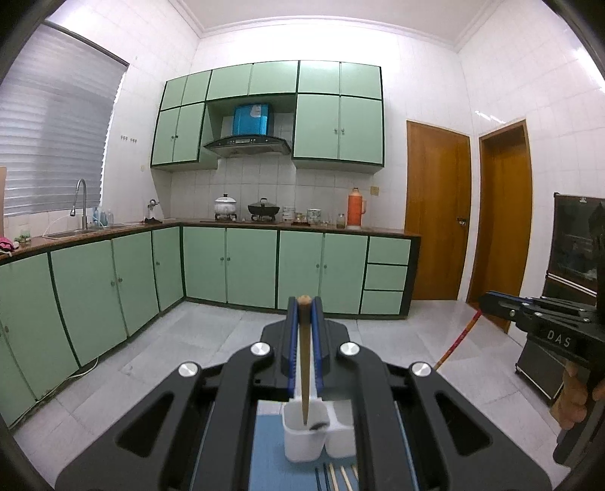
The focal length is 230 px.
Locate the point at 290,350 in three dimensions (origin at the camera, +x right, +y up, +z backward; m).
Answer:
(-0.005, -0.038, -0.080)

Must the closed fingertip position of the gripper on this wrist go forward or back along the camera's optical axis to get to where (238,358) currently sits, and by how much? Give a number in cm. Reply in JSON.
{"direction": "back", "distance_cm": 6.1}

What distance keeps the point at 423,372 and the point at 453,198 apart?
280.7 cm

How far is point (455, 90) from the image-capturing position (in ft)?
6.450

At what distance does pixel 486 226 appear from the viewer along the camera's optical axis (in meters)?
2.070

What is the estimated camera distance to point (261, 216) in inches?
84.06

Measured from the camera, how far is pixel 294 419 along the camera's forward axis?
0.297m

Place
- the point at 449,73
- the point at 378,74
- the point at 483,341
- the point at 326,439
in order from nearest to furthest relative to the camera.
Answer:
the point at 326,439, the point at 483,341, the point at 378,74, the point at 449,73

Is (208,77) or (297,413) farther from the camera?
(208,77)

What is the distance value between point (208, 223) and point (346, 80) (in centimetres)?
180.9

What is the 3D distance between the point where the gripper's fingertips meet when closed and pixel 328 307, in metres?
1.893

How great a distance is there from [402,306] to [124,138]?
3.002m

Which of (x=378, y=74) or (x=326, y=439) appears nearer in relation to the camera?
(x=326, y=439)

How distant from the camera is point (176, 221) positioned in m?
2.006

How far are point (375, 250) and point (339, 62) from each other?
1.801 m

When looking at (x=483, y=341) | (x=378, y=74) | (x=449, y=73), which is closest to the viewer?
(x=483, y=341)

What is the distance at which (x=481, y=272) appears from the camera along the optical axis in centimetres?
215.1

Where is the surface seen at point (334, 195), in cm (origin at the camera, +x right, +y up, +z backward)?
(31.4, 54.0, -232.4)

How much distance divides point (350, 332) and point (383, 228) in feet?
3.540

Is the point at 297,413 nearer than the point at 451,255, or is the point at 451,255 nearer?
the point at 297,413

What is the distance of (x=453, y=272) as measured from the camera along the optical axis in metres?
2.362

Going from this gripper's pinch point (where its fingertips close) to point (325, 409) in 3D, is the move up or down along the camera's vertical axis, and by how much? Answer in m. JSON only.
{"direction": "down", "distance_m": 0.224}

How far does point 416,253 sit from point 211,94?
95.57 inches

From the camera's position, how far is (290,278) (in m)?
1.932

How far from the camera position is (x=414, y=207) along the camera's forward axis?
227.6 cm

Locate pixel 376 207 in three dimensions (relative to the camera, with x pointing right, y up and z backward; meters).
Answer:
(0.754, 0.423, -2.309)

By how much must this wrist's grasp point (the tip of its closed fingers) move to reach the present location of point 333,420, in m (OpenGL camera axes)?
(0.046, -0.231, -0.152)
